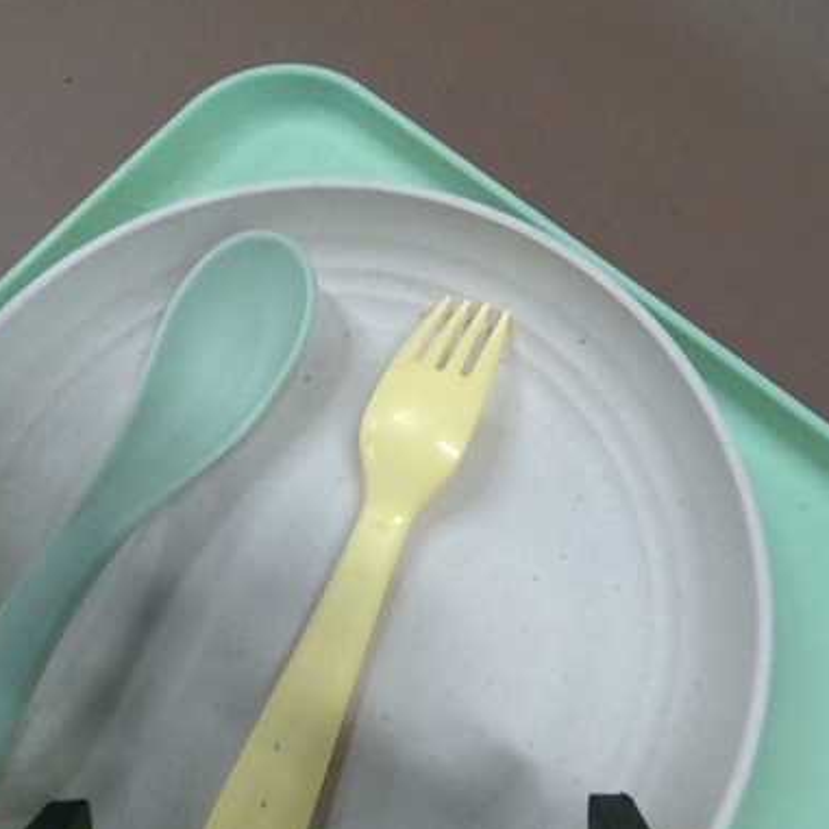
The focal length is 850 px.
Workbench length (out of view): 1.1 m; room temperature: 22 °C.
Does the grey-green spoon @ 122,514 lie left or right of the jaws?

Left.

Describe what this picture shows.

A green spoon and a yellow fork lie on a whitish speckled plate, which sits on a light green tray on a brown surface.

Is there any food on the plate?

No, there isn't.

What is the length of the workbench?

The workbench is 1.1 m long.

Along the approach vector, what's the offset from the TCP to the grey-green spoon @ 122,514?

Roughly 30 mm.

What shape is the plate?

Round

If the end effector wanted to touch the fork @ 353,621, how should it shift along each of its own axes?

Right 1 mm, up 32 mm, forward 31 mm.

